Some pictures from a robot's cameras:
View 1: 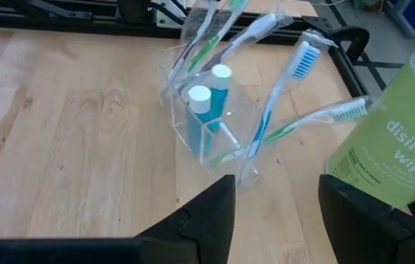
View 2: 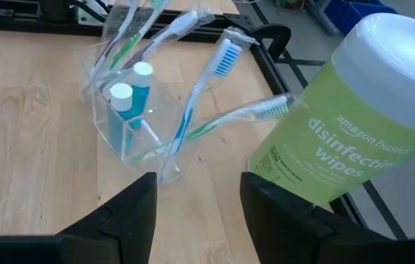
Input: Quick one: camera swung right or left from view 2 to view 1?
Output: Left.
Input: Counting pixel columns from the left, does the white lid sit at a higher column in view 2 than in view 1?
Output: No.
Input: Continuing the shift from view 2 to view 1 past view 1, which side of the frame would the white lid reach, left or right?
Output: Right.
